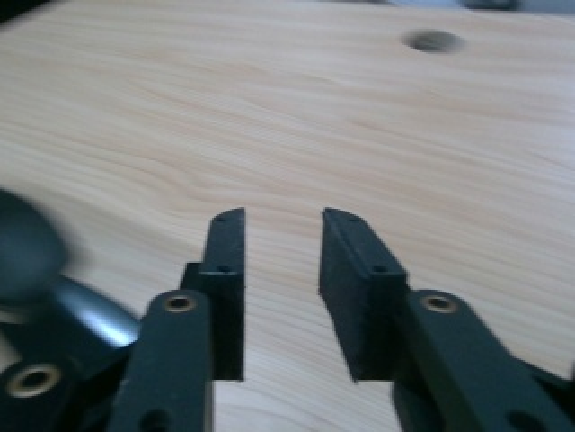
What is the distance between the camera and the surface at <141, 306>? Roughly 19.7 cm.
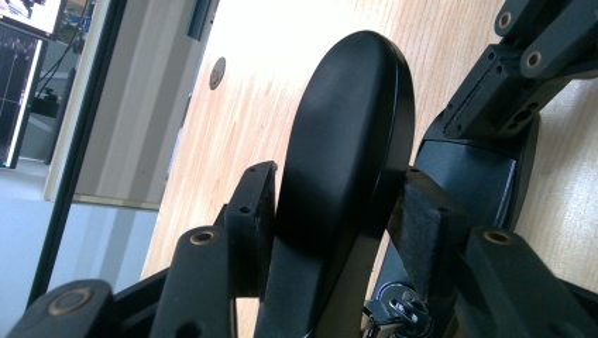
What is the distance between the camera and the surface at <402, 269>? Roughly 15.4 cm.
